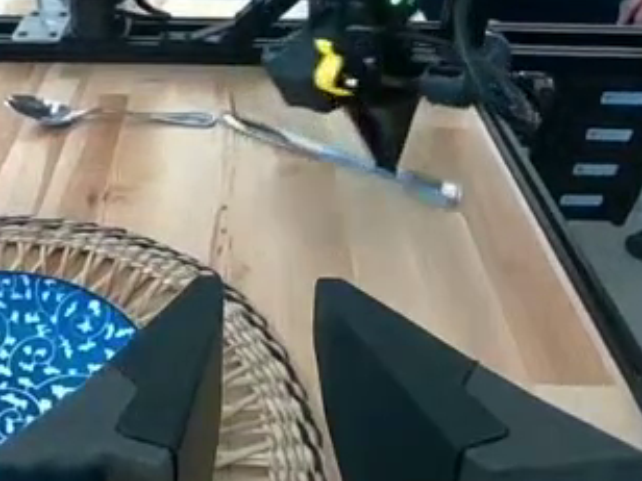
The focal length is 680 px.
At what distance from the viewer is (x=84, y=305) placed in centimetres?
37.7

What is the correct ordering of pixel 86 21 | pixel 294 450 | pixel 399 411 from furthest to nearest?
pixel 86 21 → pixel 294 450 → pixel 399 411

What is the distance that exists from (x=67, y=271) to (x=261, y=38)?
1.188 ft

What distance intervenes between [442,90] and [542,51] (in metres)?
0.32

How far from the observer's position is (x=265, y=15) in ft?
2.15

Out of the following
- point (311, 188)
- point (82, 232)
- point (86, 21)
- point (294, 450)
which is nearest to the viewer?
point (294, 450)

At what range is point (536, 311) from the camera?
1.504 ft

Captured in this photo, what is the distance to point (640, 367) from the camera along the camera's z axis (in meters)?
0.43

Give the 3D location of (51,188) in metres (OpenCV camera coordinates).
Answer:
(-0.211, -0.040, 0.502)

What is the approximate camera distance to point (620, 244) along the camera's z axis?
1706 mm

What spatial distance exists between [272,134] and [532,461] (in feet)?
1.79

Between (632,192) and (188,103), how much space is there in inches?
19.89

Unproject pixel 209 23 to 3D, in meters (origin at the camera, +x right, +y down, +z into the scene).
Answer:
(-0.120, -0.234, 0.706)

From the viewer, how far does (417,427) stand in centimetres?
7.4

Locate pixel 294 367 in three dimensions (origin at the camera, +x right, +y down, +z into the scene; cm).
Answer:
(-1.7, 7.3, 39.8)

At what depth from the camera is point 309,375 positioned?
396 millimetres

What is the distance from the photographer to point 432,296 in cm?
45.8

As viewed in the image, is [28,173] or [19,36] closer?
[28,173]

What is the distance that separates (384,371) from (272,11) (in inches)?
24.49

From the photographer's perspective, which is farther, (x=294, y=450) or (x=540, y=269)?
(x=540, y=269)

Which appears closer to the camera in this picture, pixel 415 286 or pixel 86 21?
pixel 415 286

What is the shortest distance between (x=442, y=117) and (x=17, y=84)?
16.20 inches

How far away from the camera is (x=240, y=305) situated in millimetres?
421
